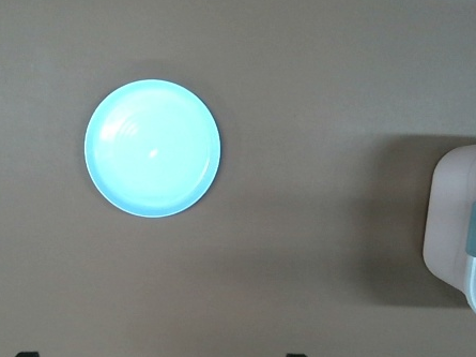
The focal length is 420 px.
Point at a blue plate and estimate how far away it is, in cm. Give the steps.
Location: (153, 140)
Opposite edges: (152, 79), (152, 217)
Apparent span = 217 − 79 = 138 px
True span ≈ 18.7 cm
Depth = focal length × true span ÷ apparent span = 420 × 18.7 ÷ 138 = 56.9 cm
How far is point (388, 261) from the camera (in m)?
0.625
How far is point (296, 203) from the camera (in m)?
0.608
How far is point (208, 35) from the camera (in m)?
0.568
